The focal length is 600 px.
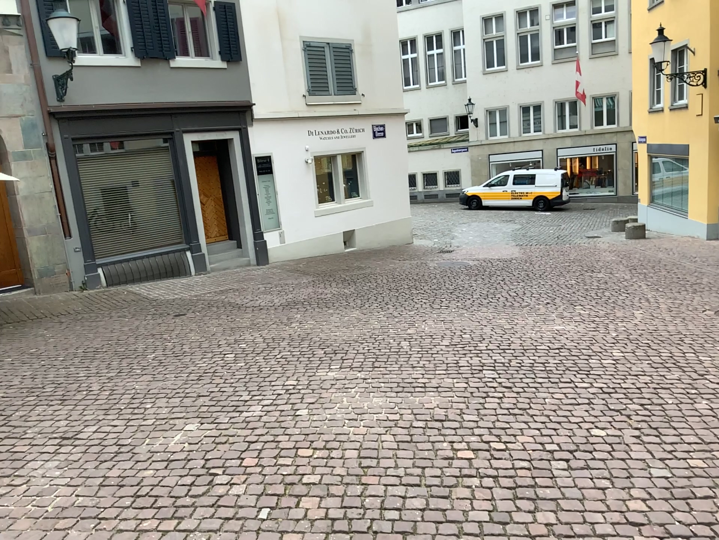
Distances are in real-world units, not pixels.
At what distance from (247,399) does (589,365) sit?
2819 mm

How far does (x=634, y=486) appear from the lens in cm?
300

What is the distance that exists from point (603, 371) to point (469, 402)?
4.42 feet

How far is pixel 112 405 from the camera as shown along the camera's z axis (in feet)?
14.9

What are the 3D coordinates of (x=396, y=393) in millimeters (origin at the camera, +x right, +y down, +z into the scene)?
(319, 920, 4461)

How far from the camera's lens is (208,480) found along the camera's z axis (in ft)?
10.5

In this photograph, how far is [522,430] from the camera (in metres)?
3.73

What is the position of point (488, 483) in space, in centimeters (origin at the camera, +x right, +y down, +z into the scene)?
(69, 109, 306)

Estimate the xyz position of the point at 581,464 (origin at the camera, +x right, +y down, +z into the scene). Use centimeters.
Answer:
(124, 105, 326)

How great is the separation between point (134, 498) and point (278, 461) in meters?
0.77

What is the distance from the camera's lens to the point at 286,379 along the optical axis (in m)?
4.91

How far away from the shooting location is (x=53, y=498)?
120 inches

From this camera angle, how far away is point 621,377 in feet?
15.4

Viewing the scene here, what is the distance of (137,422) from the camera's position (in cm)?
413

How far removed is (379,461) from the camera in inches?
132
